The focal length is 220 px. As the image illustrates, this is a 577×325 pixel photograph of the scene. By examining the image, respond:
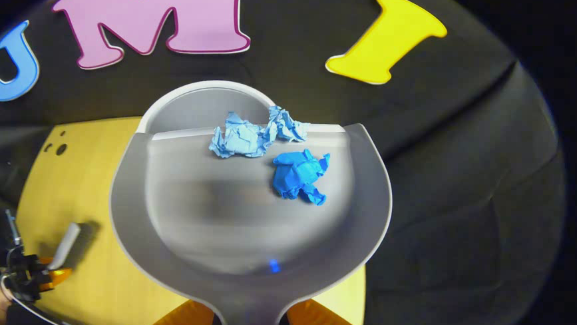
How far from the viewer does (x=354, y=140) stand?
197 millimetres

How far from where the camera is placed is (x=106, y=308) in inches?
8.89

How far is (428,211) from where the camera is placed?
0.57m

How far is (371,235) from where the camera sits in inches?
5.26

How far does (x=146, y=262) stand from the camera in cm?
9.7

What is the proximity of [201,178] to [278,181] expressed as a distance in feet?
0.21

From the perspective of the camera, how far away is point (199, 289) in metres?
0.10

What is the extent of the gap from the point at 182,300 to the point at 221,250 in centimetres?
33.0

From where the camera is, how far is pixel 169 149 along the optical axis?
17.7 centimetres

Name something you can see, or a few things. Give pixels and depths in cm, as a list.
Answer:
- paler wad (245,136): 17.9 cm
- grey dustpan (218,216): 15.8 cm
- desktop (85,176): 38.0 cm
- broom (68,243): 23.1 cm

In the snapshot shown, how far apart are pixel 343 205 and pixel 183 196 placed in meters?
0.14

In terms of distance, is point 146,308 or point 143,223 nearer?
point 143,223

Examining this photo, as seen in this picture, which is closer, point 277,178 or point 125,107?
point 277,178

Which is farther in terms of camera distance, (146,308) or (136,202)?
(146,308)

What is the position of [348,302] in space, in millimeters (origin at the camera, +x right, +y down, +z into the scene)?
(187, 407, 442)

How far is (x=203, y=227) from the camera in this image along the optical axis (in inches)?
5.97

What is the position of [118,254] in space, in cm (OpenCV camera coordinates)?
(-37.0, 22.0, 31.5)

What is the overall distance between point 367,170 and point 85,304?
631mm
